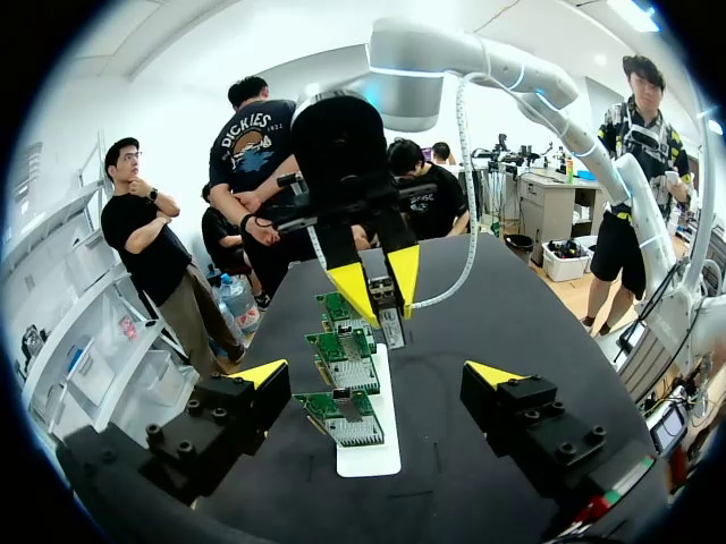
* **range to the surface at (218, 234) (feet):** 5.5
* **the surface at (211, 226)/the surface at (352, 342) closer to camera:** surface at (352, 342)
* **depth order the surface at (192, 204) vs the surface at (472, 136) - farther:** surface at (472, 136)
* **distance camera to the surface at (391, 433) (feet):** 0.9
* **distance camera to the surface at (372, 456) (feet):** 0.8
